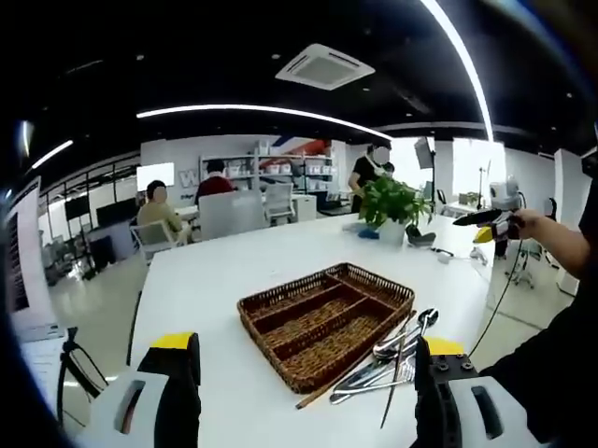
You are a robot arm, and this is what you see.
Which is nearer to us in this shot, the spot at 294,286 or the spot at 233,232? The spot at 294,286
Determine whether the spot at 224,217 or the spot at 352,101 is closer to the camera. The spot at 224,217
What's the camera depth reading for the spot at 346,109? Approx. 341 centimetres
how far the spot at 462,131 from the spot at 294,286 Approx. 489 centimetres
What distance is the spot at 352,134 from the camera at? Approx. 516 centimetres
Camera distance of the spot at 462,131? Approx. 287 centimetres
